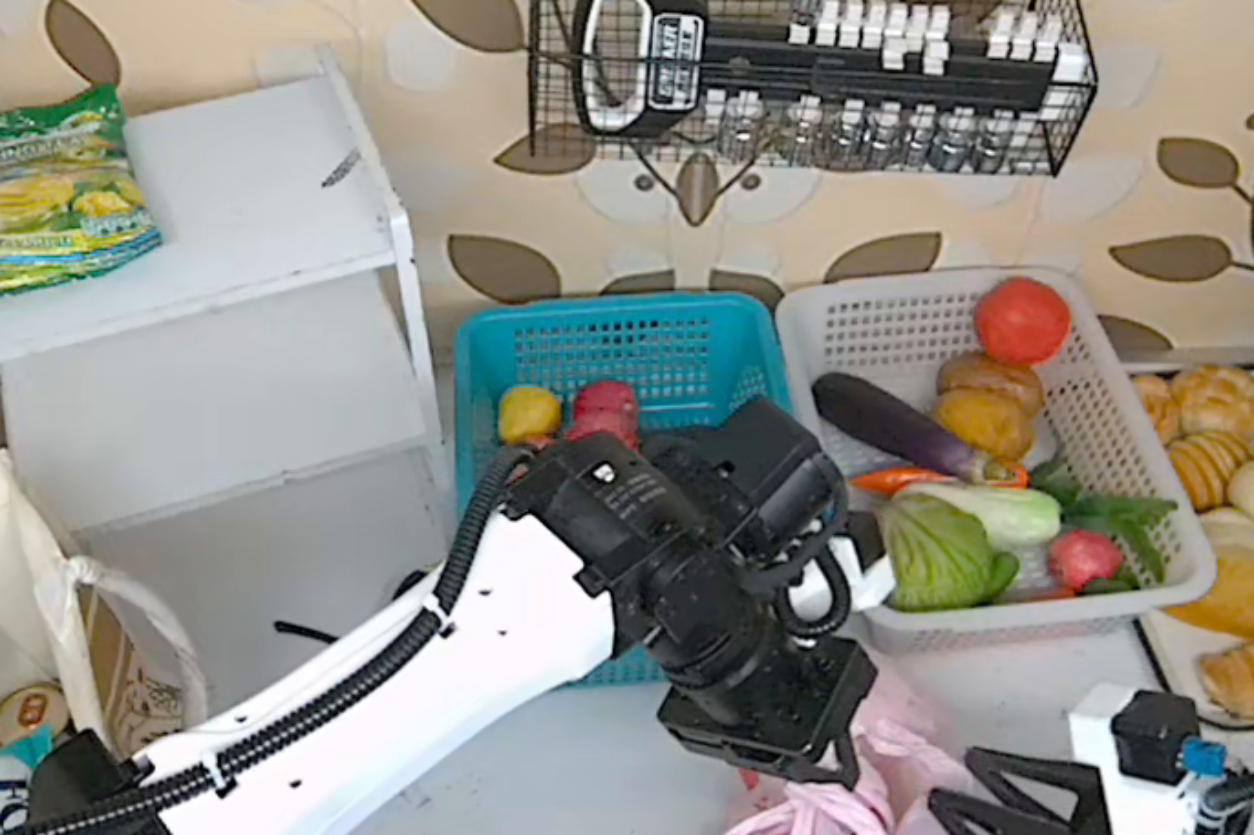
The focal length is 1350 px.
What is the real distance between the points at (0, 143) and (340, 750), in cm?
57.1
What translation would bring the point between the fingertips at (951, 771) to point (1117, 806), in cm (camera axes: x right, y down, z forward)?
4.9, -0.5, -9.7
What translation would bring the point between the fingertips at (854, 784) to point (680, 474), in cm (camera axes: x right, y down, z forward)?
-10.0, -16.5, -11.8
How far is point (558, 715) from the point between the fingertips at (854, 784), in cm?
24.8
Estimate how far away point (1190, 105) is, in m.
1.054
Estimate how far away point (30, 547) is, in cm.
76.1
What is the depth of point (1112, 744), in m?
0.589
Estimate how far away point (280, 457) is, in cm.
94.2
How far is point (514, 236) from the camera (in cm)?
116.5
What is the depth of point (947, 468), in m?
1.078
